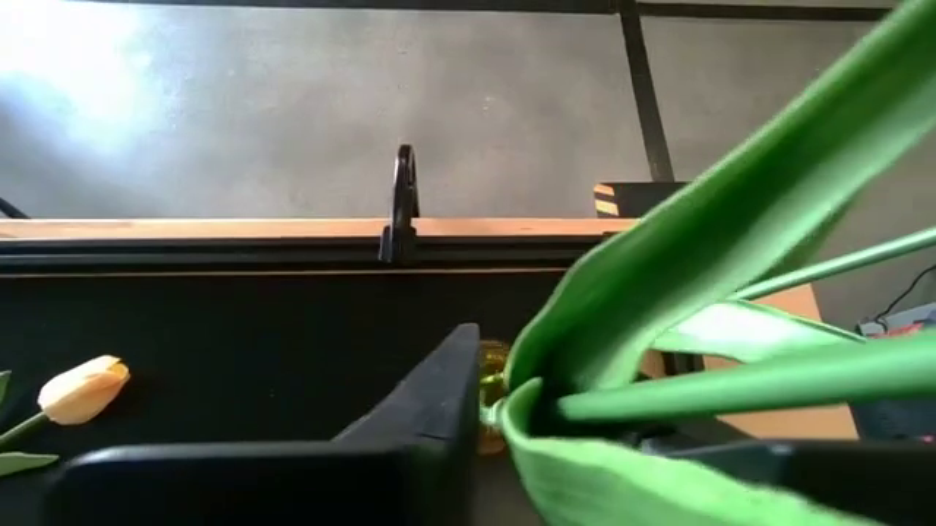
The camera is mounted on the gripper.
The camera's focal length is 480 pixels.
- how much left or right till im lined up with the stem at 37,418
(A) left: 29.2 centimeters
(B) right: 29.2 centimeters
- (A)
- How distant is the green leaf at 18,462 from the gripper fingertips?
(A) 35.4 centimeters
(B) 136.9 centimeters
(C) 69.6 centimeters
- (A)
- Operator question: how far should I jog the arm left/right and up/down to center on the cream tulip?
(A) left: 25.8 centimeters, then down: 12.2 centimeters
(B) left: 25.8 centimeters, then up: 12.2 centimeters
(C) right: 25.8 centimeters, then up: 12.2 centimeters
(D) right: 25.8 centimeters, then down: 12.2 centimeters
- (A)
- Distance from the end of the fingers to the long leaf at 712,238, please.
(A) 4.9 centimeters
(B) 6.9 centimeters
- (A)
- Tell me whether the jaws would still fall short of the stem at 37,418 once pushed 8.7 centimeters along their axis.
(A) Yes
(B) No
- (A)
